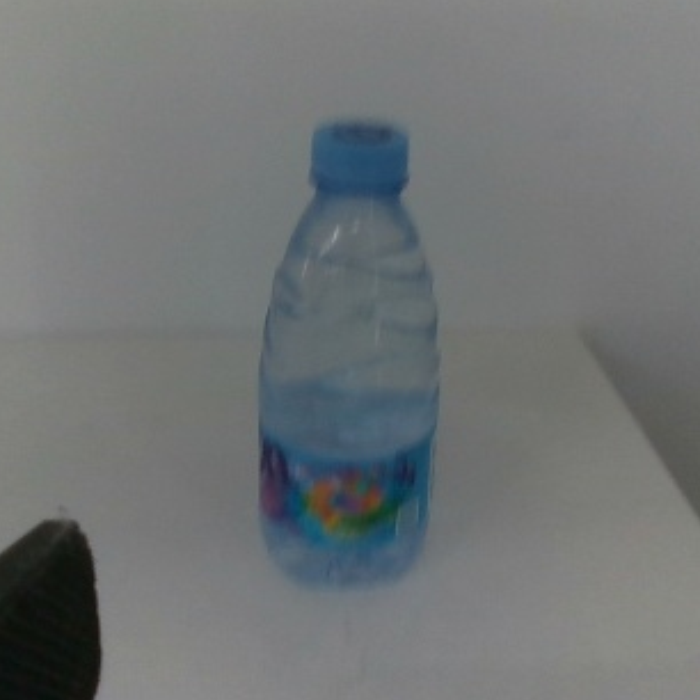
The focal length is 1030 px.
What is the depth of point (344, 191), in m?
0.333
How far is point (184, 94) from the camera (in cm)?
51.4
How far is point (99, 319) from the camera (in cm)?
56.6
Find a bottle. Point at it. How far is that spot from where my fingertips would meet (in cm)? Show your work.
Where the fingertips would meet: at (414, 599), depth ≈ 11.9 cm
Bottle: at (348, 358), depth ≈ 34.8 cm
Forward = object depth - fingertip depth = 34.8 - 11.9 = 22.9 cm
Right of the fingertips ≈ -0.9 cm
Down from the fingertips ≈ -2.0 cm
Distance = sqrt(forward^2 + right^2 + down^2) = sqrt(22.9^2 + (-0.9)^2 + (-2.0)^2) = 23.0 cm
